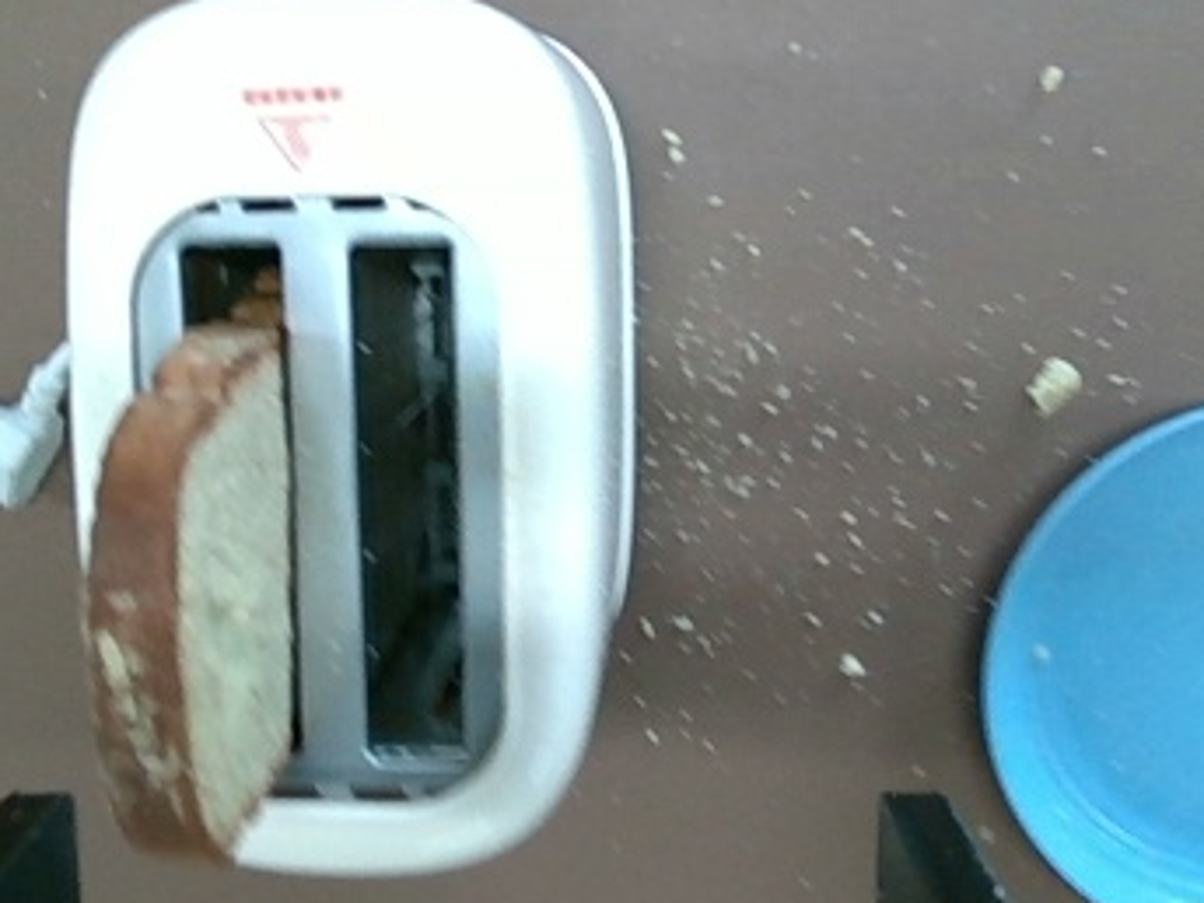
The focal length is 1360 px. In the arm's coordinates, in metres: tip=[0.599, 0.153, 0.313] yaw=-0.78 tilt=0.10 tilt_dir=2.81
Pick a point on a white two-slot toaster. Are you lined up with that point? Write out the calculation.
White two-slot toaster: at (558, 470)
Where the gripper would land: (589, 475)
Gap right in the image ≈ -0.008 m
Gap up in the image ≈ 0.002 m
Image right, in the arm's axes = (cos(yaw), sin(yaw)) = (cos(-0.78), sin(-0.78)) = (0.711, -0.703)
Image up, in the arm's axes = (-sin(yaw), cos(yaw)) = (0.703, 0.711)
Move = gap right × image right + gap up × image up = -0.008 × (0.711, -0.703) + 0.002 × (0.703, 0.711) = (-0.004, 0.007) m
Target = tip + move = (0.599, 0.153) + (-0.004, 0.007) = (0.595, 0.160) m
Length of the move = √((-0.004)² + 0.007²) = 0.008 m
Lined up (within 0.02 m)? 0.008 < 0.02, so yes
